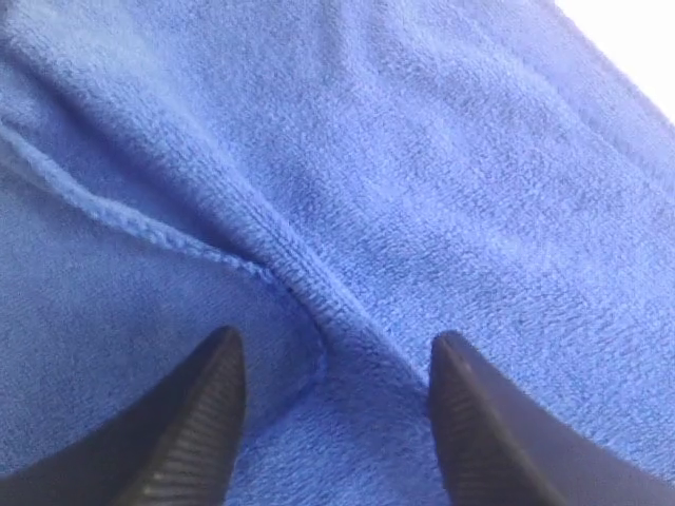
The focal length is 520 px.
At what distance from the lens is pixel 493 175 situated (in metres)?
0.157

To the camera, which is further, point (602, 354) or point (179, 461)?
point (602, 354)

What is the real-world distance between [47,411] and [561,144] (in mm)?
163

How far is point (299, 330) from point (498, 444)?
0.241 ft

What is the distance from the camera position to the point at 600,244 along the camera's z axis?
6.00 inches

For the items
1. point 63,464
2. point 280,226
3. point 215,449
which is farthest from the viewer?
point 280,226

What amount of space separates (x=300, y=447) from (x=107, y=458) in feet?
0.252

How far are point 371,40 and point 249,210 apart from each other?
7.1cm

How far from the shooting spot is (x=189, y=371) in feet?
0.306

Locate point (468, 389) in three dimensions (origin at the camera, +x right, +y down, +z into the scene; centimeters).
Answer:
(2.3, 2.8, 9.1)

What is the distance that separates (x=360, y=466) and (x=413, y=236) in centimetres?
6.3

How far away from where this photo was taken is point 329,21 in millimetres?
168

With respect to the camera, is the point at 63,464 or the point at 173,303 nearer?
the point at 63,464

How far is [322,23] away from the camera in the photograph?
6.60 inches

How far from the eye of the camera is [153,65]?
154mm

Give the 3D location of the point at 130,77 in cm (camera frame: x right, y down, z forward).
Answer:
(-5.6, -4.2, 14.3)

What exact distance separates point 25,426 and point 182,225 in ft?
0.211

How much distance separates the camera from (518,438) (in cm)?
7.6

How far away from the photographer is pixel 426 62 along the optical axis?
0.534 feet

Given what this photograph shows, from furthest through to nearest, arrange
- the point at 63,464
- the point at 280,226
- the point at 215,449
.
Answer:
the point at 280,226 > the point at 215,449 > the point at 63,464

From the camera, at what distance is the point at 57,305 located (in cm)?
14.2

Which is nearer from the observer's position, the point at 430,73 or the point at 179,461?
the point at 179,461

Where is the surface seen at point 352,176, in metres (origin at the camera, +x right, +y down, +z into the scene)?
(0.005, -0.016, 0.154)
